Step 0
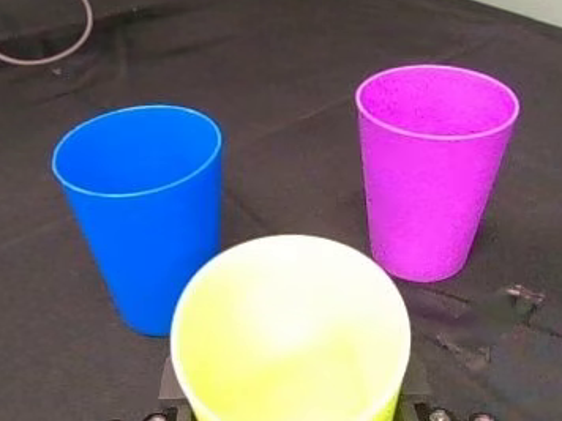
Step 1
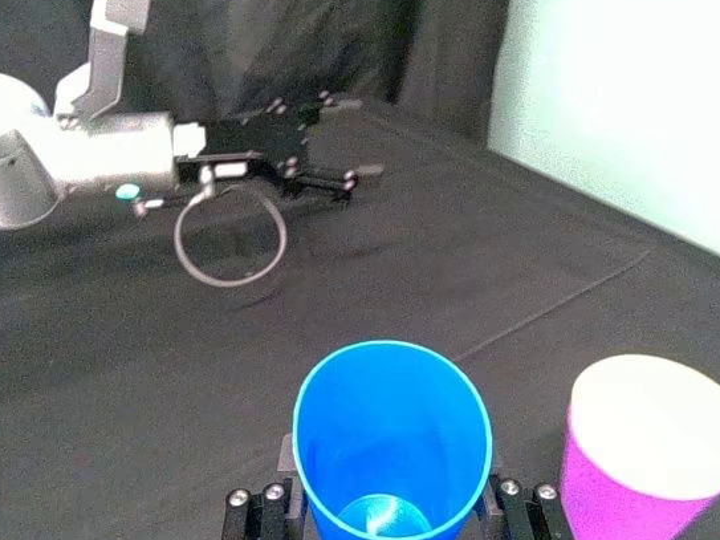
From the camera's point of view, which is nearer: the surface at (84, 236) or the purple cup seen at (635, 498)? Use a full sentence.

Between the surface at (84, 236) and the purple cup seen at (635, 498), the one closer to the camera is the purple cup seen at (635, 498).

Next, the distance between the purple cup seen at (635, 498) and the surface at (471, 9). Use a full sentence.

The Euclidean distance from the purple cup seen at (635, 498) to the surface at (471, 9) measures 78.0 cm.

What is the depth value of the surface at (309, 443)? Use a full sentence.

From the viewpoint of this photo, the surface at (309, 443) is 17.0 cm away.

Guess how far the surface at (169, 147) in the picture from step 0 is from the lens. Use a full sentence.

The surface at (169, 147) in the picture from step 0 sits 26.3 cm from the camera.

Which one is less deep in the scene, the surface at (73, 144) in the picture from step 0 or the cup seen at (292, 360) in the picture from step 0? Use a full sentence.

Of the surface at (73, 144) in the picture from step 0 and the cup seen at (292, 360) in the picture from step 0, the shallower in depth is the cup seen at (292, 360) in the picture from step 0.

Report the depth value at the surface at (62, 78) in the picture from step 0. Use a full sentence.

Along the camera's viewing axis, the surface at (62, 78) in the picture from step 0 is 47.1 cm out.

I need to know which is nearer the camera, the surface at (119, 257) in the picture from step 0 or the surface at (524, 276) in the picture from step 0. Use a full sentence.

Comparing the surface at (119, 257) in the picture from step 0 with the surface at (524, 276) in the picture from step 0, the nearer to the camera is the surface at (119, 257) in the picture from step 0.

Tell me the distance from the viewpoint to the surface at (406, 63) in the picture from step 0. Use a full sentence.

The picture puts the surface at (406, 63) in the picture from step 0 at a depth of 46.7 cm.

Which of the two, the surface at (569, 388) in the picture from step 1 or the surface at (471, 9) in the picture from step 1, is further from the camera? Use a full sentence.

Between the surface at (569, 388) in the picture from step 1 and the surface at (471, 9) in the picture from step 1, the more distant from the lens is the surface at (471, 9) in the picture from step 1.

